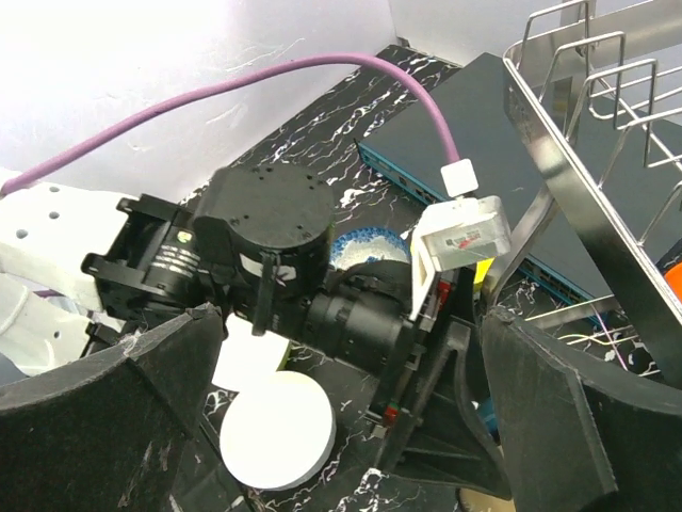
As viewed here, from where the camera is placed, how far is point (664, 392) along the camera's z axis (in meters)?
0.075

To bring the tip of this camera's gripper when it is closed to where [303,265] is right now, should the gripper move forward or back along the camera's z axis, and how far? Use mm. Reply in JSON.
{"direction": "forward", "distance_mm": 90}

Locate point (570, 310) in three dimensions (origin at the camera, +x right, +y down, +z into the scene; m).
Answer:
(0.229, 0.055, 0.445)

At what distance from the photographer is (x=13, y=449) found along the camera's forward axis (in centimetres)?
6.5

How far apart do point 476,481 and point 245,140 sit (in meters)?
0.744

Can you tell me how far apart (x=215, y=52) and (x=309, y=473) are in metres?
0.643

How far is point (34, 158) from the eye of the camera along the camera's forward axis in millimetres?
669

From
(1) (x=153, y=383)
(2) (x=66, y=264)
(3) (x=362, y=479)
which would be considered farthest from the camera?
(3) (x=362, y=479)

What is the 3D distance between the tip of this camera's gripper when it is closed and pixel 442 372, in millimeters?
107

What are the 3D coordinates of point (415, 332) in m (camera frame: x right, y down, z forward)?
(0.042, 0.042, 0.255)

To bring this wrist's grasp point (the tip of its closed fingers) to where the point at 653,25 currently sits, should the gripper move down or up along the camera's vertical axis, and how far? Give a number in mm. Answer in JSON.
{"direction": "up", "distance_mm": 137}

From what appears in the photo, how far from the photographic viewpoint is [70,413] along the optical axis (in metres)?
0.077

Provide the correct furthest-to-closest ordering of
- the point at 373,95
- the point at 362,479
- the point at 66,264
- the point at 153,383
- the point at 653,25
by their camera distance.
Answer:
the point at 373,95, the point at 362,479, the point at 66,264, the point at 653,25, the point at 153,383

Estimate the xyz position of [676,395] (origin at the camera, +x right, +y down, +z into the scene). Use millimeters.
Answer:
(55, 23, 71)

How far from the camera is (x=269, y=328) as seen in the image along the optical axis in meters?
0.294

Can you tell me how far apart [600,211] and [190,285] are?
22.6 centimetres

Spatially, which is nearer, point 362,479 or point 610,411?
point 610,411

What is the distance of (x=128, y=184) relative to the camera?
77.0 cm

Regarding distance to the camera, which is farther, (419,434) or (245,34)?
(245,34)

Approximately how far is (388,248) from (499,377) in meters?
0.415

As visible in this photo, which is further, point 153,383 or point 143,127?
point 143,127

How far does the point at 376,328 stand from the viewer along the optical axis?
0.274 m

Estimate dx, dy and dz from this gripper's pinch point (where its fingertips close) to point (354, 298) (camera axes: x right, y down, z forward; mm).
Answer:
(6, 6, 133)

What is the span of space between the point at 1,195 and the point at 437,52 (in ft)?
2.701

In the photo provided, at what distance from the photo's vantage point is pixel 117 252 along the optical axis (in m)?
0.283

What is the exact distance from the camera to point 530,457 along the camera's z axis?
3.98 inches

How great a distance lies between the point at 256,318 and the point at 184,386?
0.154 meters
